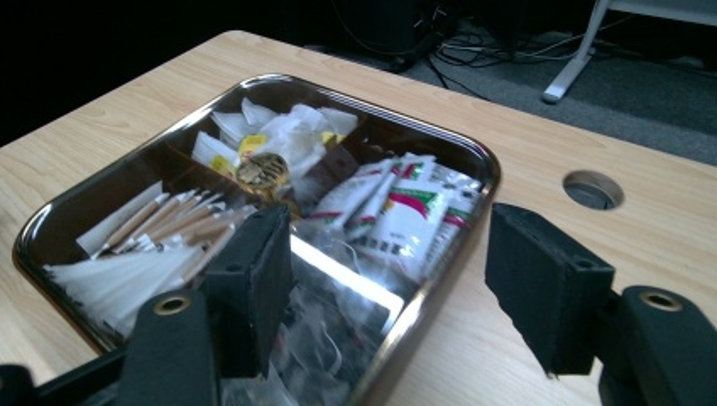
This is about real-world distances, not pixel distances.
- Can you measure the spot at pixel column 76, row 210 to the spot at pixel column 311, row 281? Answer in a sentence.
- The spot at pixel column 76, row 210 and the spot at pixel column 311, row 281 sit about 182mm from each other.
- what depth is the spot at pixel column 670, row 80 at
Answer in a sentence.
- Relative to the camera, the spot at pixel column 670, row 80 sits at a depth of 1560mm.
- Which lies at a shorter distance from the camera: the spot at pixel column 41, row 317 or the spot at pixel column 499, row 149? Answer in a sentence.
- The spot at pixel column 41, row 317 and the spot at pixel column 499, row 149 differ in depth, and the closer of them is the spot at pixel column 41, row 317.
